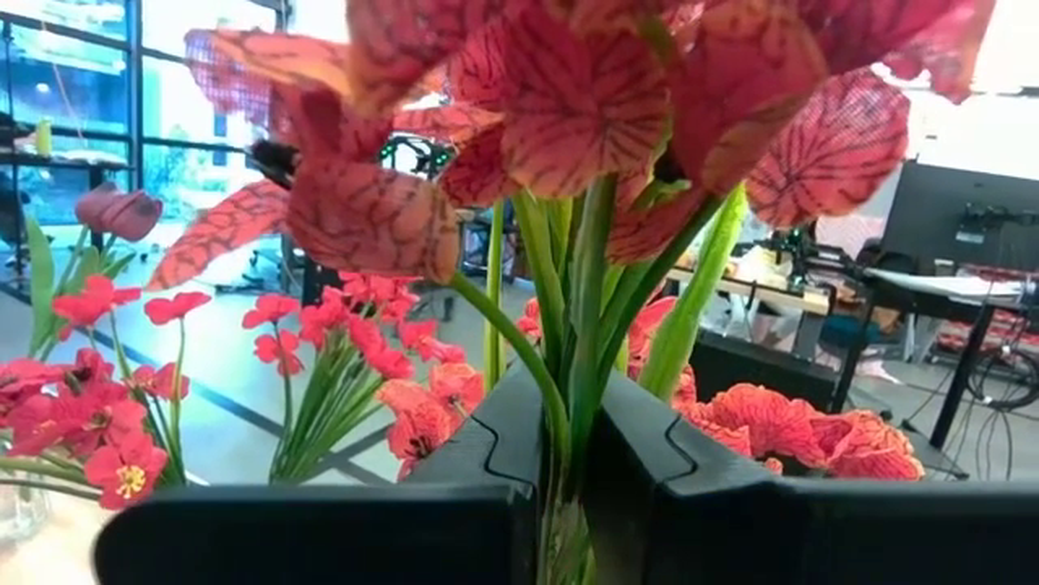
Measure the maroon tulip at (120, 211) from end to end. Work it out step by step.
Real size ≈ 7.6 cm
Edge pixels: (80, 199), (157, 222)
Size in the image = sqrt((157 - 80)^2 + (222 - 199)^2) = 80 px
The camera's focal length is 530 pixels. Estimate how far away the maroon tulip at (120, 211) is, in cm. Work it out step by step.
Distance from the camera = focal length * real size / size in the image = 530 * 7.6 / 80 = 50.4 cm
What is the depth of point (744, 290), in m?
2.518
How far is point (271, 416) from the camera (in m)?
2.285
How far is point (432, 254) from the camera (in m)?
0.074
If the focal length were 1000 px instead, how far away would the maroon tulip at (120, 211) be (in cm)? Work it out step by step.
Distance from the camera = focal length * real size / size in the image = 1000 * 7.6 / 80 = 95.0 cm
